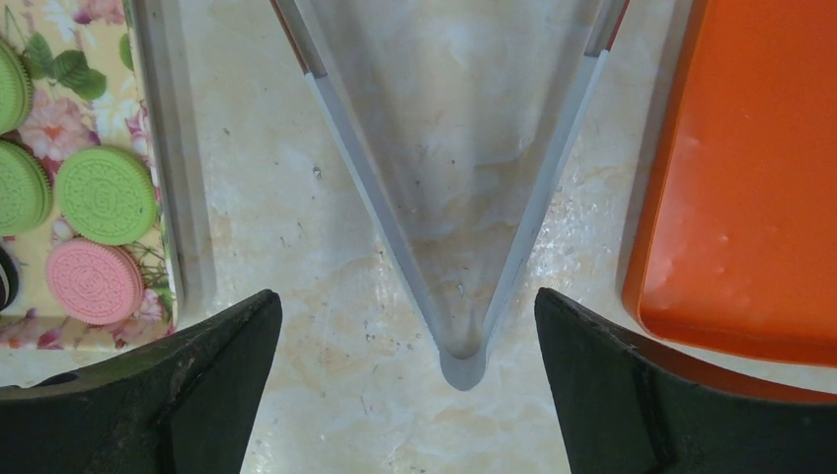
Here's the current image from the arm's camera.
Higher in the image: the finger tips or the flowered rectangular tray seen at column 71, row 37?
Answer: The flowered rectangular tray seen at column 71, row 37 is higher in the image.
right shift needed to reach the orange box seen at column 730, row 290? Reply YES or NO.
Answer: YES
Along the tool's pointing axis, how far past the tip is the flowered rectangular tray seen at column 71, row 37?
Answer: Something like 10.1cm.
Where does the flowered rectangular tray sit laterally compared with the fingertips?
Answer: It comes to 14.3cm to the left.
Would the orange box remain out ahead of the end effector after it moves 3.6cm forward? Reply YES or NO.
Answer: NO
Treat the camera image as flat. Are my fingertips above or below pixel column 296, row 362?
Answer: In the camera image, the fingertips are above pixel column 296, row 362.
